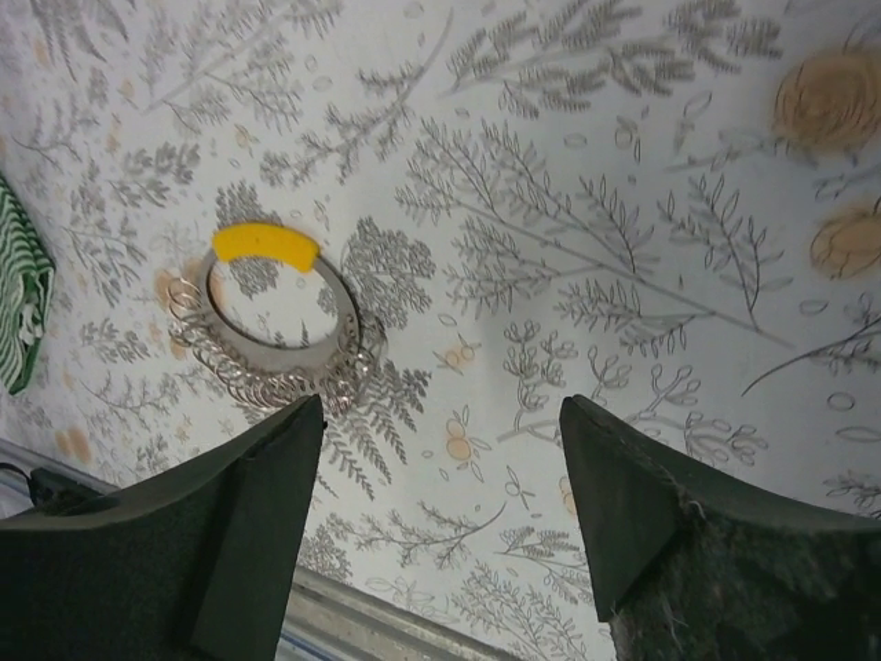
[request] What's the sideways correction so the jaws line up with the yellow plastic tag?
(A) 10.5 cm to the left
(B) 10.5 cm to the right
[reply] (A) 10.5 cm to the left
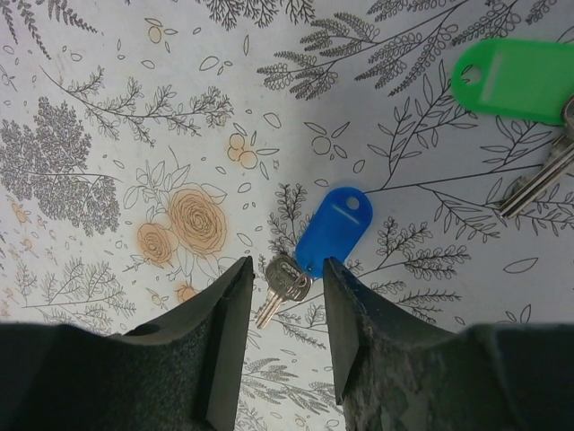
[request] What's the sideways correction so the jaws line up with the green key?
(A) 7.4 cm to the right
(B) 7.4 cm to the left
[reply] (A) 7.4 cm to the right
